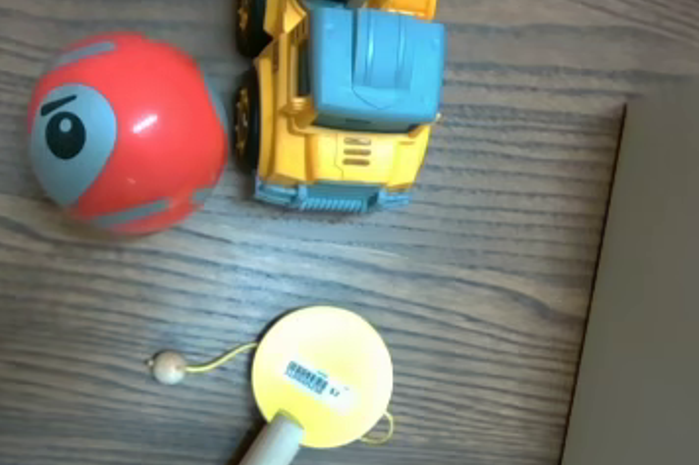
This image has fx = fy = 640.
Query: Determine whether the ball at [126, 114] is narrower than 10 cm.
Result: yes
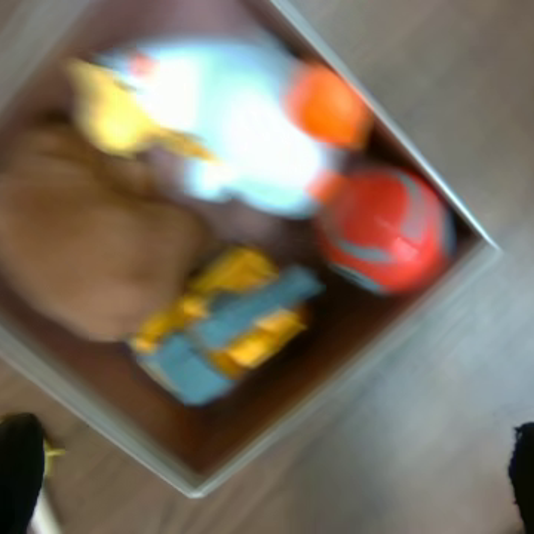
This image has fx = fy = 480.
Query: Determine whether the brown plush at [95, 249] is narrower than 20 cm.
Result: yes
